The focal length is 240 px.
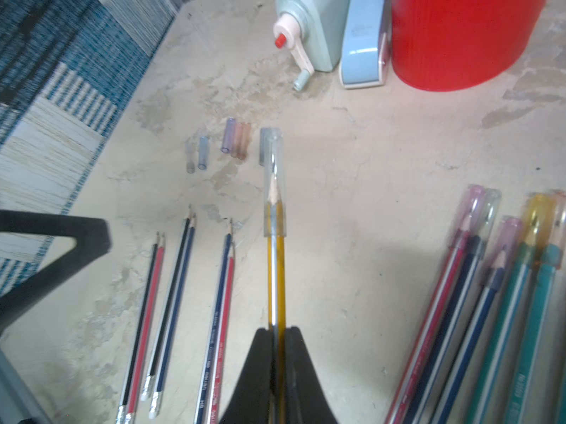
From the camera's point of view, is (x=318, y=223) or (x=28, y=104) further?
(x=28, y=104)

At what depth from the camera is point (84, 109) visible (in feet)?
1.476

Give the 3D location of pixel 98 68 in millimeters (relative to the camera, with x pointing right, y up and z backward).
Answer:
(-364, 263, -458)

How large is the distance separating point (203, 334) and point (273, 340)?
0.164m

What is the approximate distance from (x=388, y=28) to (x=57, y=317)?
51.0cm

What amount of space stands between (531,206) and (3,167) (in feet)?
2.140

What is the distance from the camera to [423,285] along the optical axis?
17.0 centimetres

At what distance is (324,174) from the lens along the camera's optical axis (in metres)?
0.234

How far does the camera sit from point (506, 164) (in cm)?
17.9

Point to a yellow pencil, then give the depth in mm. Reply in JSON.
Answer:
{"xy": [277, 280], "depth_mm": 111}

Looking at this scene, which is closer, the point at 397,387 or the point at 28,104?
the point at 397,387

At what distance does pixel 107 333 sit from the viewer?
0.892ft

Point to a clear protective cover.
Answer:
(275, 184)

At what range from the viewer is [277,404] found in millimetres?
79

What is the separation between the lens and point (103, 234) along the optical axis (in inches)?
5.34

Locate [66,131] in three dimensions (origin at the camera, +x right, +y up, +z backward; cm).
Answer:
(-40.2, 13.8, -43.1)

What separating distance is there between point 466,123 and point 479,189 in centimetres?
6.0

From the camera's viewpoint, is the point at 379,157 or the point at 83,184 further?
the point at 83,184

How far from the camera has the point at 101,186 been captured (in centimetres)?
39.5
